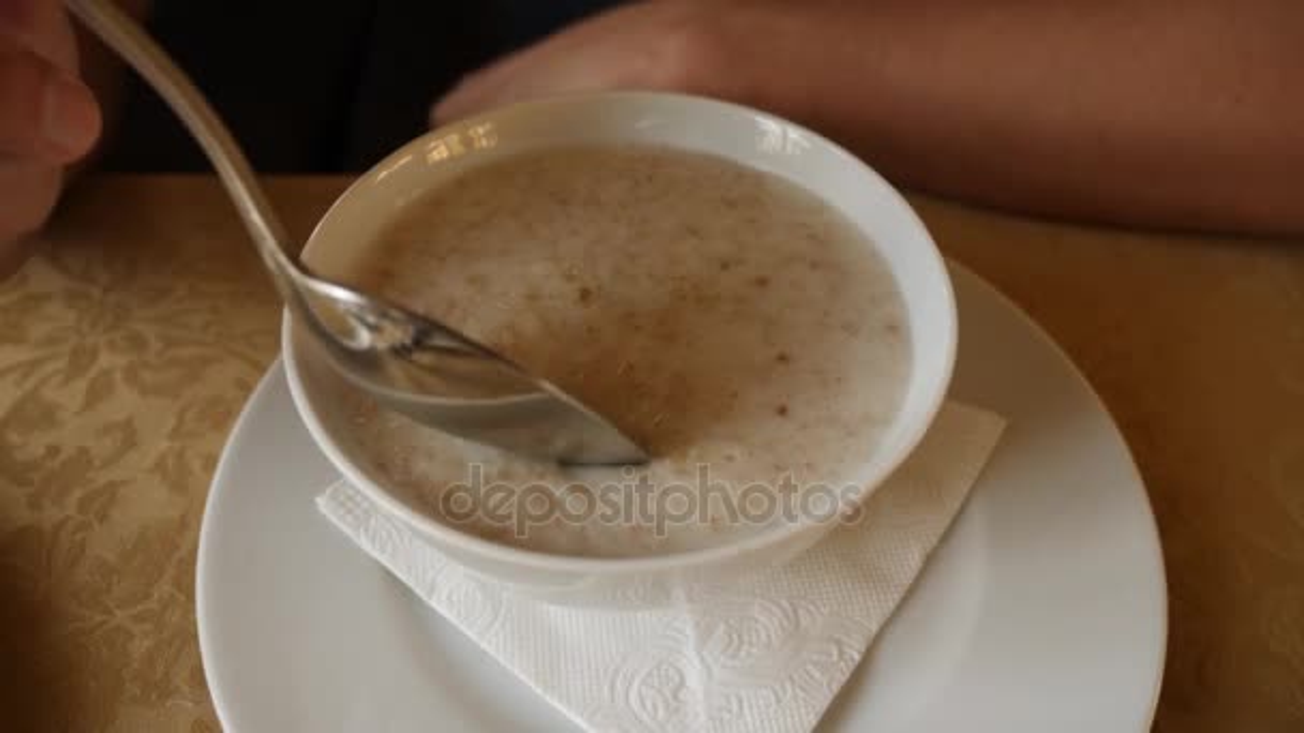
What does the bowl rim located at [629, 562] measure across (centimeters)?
About 11.9 cm.
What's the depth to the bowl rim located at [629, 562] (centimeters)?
About 25.7 cm.
